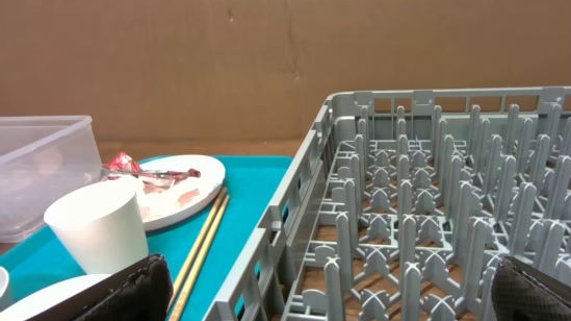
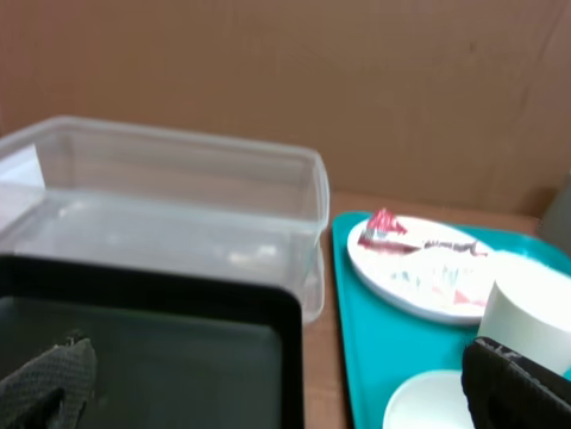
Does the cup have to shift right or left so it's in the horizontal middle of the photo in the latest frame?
left

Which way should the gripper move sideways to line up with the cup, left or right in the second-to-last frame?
left

